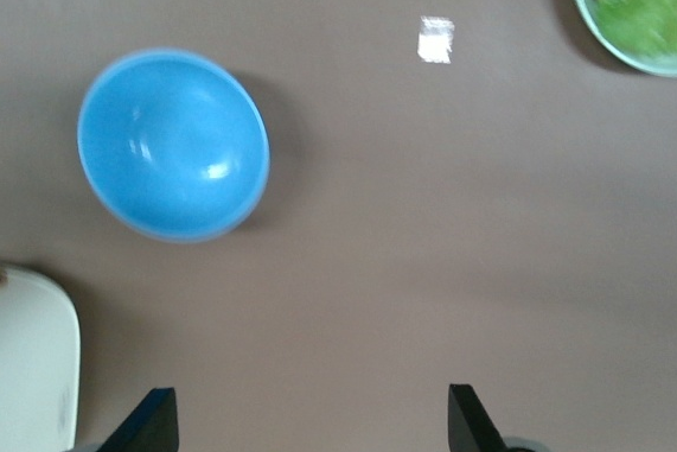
Determine the lateral and vertical displacement of the end effector required to align it with the green bowl at (x=663, y=67) in the gripper frame.
(A) right by 26.3 cm, up by 16.6 cm (B) right by 26.3 cm, down by 16.6 cm (C) left by 26.3 cm, up by 16.6 cm (D) left by 26.3 cm, down by 16.6 cm
A
How far does the blue bowl at (x=172, y=141) sit from the gripper fingertips?
(A) 27.6 cm (B) 45.1 cm
A
How much approach distance remains between the fingertips and the green bowl at (x=663, y=67)?
(A) 76.5 cm (B) 40.3 cm (C) 21.2 cm (D) 11.1 cm
C
